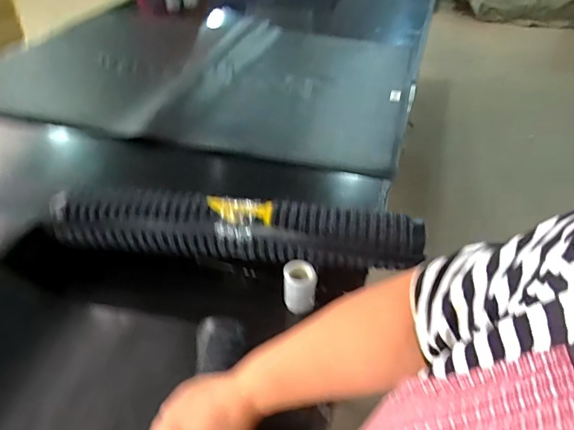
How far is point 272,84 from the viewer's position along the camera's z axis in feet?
4.132

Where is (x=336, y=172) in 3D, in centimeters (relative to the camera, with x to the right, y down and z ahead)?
(10.4, -8.9, 92.5)

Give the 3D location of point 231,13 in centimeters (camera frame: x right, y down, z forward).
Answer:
(-27.2, -102.1, 232.2)

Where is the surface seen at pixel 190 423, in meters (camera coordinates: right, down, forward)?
(-0.095, 0.210, 0.448)

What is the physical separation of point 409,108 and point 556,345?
3.478 feet

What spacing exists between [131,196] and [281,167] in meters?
0.343

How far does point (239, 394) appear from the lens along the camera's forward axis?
1.454ft

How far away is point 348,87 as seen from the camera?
1203 mm

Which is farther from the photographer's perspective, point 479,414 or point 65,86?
point 65,86

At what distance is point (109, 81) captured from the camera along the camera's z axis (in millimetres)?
1479

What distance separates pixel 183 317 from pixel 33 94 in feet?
4.056

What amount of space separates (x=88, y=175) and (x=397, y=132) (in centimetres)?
78.7

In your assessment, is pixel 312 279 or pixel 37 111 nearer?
pixel 312 279

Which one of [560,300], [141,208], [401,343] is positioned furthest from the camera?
[141,208]

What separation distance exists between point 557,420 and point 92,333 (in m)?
0.610

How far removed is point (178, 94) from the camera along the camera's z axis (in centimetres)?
145.2

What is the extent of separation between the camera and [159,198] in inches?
28.90

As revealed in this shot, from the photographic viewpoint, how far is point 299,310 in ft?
2.140

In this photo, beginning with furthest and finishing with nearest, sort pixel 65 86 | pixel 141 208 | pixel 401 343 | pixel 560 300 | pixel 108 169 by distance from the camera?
pixel 65 86
pixel 108 169
pixel 141 208
pixel 401 343
pixel 560 300

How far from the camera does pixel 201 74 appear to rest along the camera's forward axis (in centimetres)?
137.4

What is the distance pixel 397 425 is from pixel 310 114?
1.030 meters

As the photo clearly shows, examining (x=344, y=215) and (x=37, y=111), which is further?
(x=37, y=111)

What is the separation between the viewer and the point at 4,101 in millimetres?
1572
